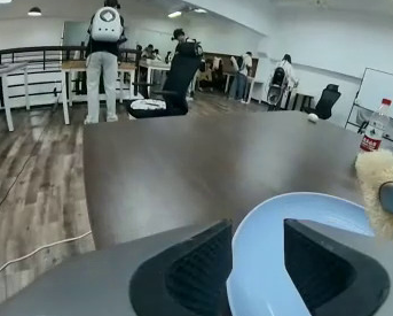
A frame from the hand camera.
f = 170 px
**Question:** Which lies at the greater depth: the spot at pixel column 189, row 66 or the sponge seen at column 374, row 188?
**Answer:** The spot at pixel column 189, row 66

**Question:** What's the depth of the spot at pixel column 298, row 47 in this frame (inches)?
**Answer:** 133.4 inches

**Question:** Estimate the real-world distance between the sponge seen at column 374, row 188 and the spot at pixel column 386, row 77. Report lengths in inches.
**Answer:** 161.3 inches

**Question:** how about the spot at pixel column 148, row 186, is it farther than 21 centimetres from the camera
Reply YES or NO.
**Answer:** YES

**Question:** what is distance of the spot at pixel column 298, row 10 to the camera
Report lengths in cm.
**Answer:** 309.0 centimetres

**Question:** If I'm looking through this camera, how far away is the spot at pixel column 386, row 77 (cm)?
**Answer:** 175.3 centimetres

